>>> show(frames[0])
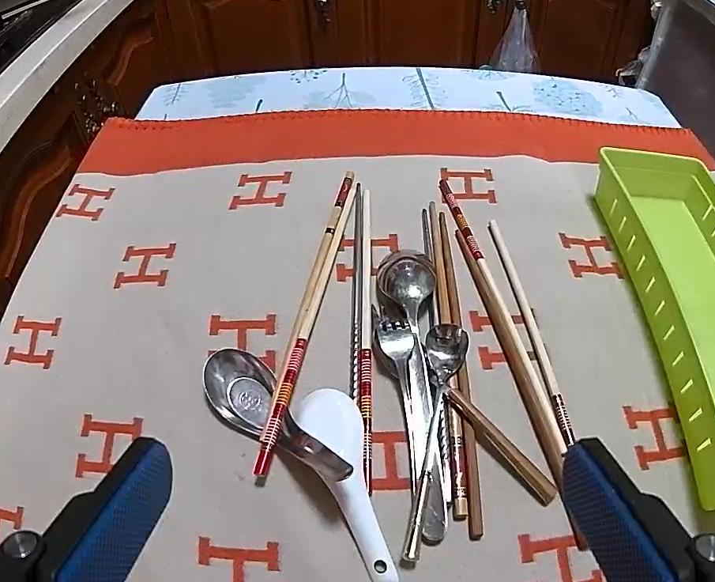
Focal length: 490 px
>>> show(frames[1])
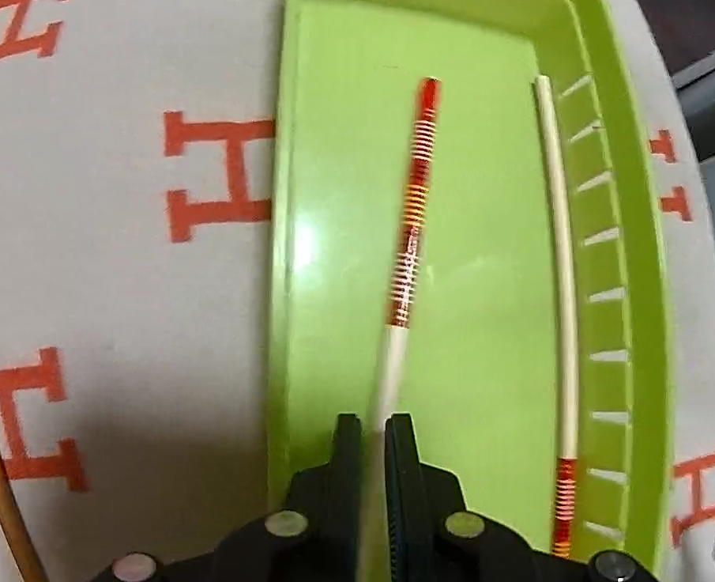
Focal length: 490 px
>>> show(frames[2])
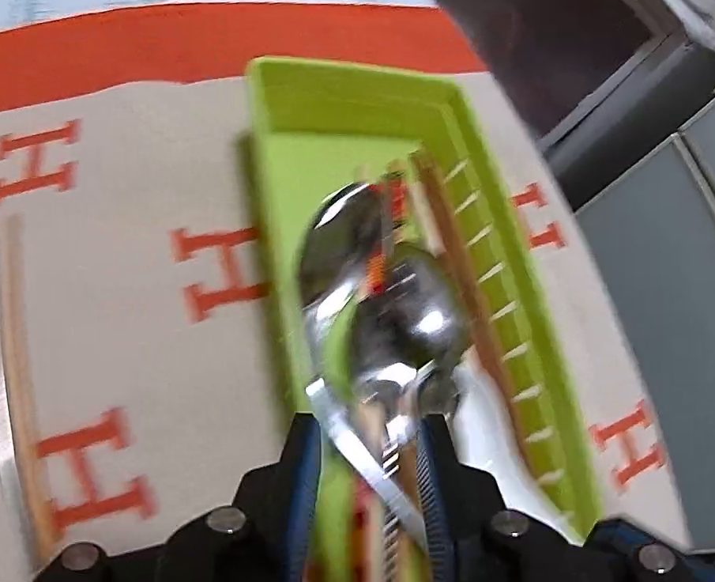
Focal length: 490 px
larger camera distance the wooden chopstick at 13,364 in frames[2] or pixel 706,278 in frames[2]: pixel 706,278 in frames[2]
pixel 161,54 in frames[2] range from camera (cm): 25.2
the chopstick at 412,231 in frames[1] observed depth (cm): 16.0
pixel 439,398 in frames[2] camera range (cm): 20.3
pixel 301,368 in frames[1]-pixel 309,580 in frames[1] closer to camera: pixel 309,580 in frames[1]
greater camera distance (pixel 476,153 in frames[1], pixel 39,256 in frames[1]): pixel 476,153 in frames[1]
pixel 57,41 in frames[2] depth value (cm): 23.2
